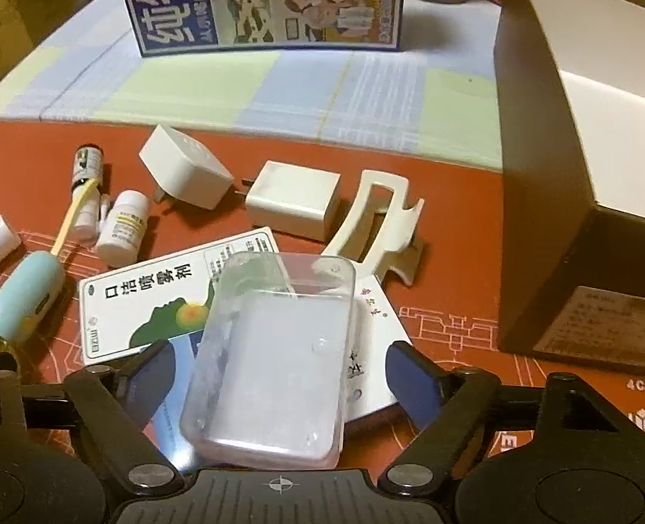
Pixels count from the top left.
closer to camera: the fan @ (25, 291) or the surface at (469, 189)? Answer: the fan @ (25, 291)
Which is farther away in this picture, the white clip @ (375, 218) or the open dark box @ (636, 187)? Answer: the open dark box
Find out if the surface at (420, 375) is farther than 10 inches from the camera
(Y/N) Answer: N
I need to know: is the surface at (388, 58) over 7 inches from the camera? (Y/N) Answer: Y
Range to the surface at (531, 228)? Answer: 8.3 inches
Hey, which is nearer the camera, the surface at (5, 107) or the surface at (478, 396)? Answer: the surface at (478, 396)
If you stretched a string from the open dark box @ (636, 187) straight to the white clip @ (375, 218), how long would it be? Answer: 9.5 inches
